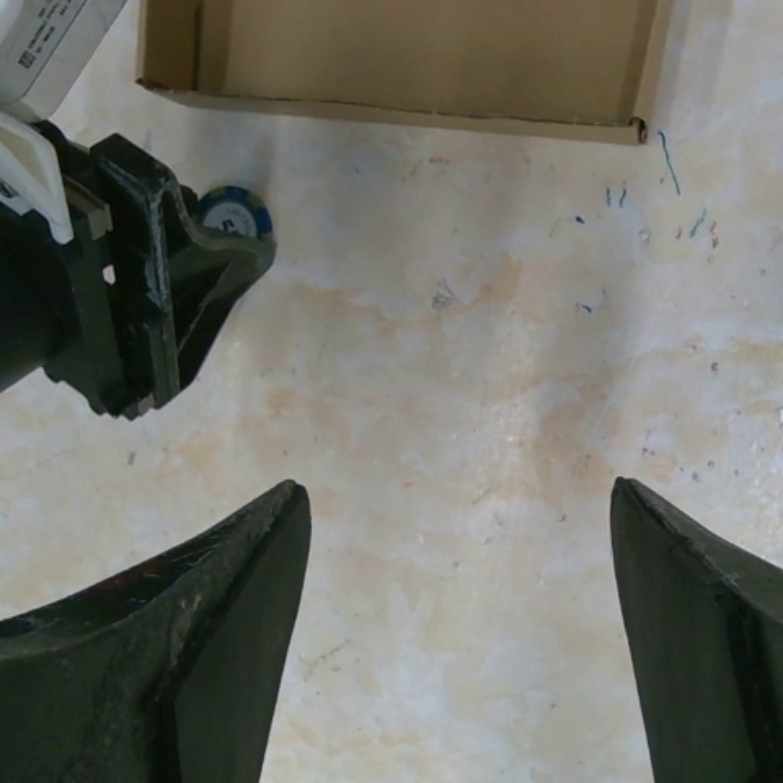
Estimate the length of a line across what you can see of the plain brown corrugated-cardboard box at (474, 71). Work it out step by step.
Physical size ≈ 19.9 cm
Edge pixels: (139, 71), (658, 71)
Apparent size = 658 - 139 = 519 px
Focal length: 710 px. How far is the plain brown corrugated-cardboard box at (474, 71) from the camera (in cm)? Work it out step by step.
Distance from the camera = focal length · physical size / apparent size = 710 · 19.9 / 519 = 27.2 cm
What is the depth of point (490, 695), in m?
0.30
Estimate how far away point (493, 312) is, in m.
0.28
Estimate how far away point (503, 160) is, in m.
0.28
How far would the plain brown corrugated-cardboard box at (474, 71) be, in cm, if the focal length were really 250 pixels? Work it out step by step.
Distance from the camera = focal length · physical size / apparent size = 250 · 19.9 / 519 = 9.6 cm
